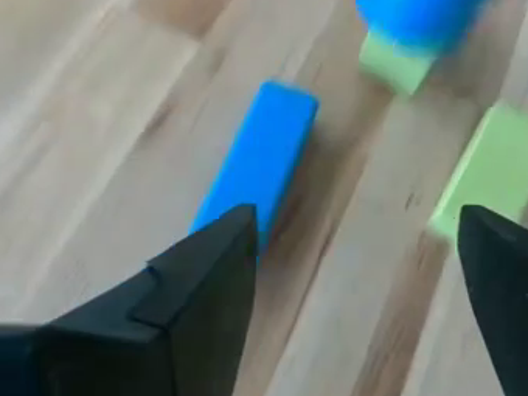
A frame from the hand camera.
- Estimate the camera's range to the blue bar at (x=261, y=156). Measure in centimetres. Number only.
= 19.1
- How far sideways must you move the gripper to be aligned with the blue bar at (x=261, y=156) in centimetres?
= 3.3 to the left
